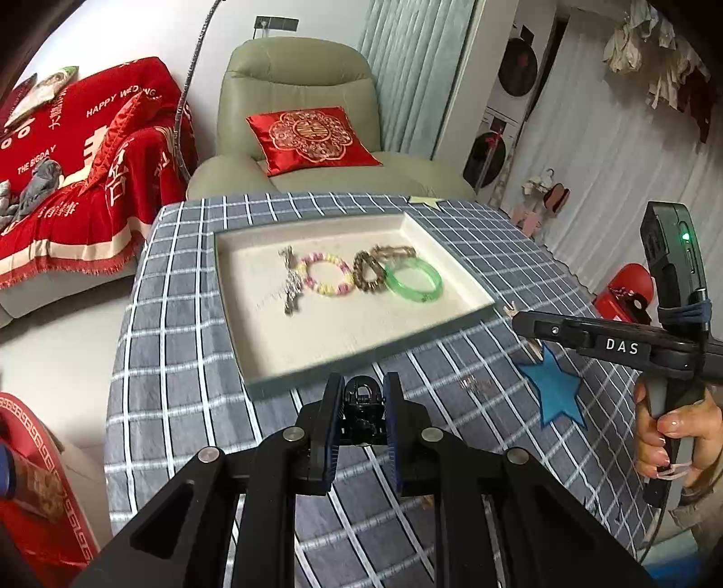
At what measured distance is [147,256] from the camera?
0.924 ft

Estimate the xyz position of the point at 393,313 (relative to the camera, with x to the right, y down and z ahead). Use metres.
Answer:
(0.031, 0.005, 0.303)

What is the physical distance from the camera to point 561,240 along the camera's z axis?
1.914 meters

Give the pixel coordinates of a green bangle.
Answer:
(414,281)

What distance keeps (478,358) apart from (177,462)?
1.005 feet

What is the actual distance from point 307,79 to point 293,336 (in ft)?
4.154

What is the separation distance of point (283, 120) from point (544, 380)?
1.097 m

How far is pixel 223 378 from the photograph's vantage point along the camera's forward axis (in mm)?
213

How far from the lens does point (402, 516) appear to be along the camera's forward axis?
0.164 meters

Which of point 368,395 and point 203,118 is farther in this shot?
point 203,118

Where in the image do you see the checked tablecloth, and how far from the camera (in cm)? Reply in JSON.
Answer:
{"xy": [181, 385], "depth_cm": 19.8}

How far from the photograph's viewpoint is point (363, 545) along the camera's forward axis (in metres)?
0.144

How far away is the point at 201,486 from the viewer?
0.048 m

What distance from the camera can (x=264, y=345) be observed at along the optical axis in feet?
0.794

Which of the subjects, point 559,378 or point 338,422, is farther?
point 559,378

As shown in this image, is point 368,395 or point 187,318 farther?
point 187,318

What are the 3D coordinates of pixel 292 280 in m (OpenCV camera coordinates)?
(-0.080, -0.032, 0.301)

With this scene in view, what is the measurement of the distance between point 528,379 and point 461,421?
116mm

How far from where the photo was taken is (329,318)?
0.917 feet
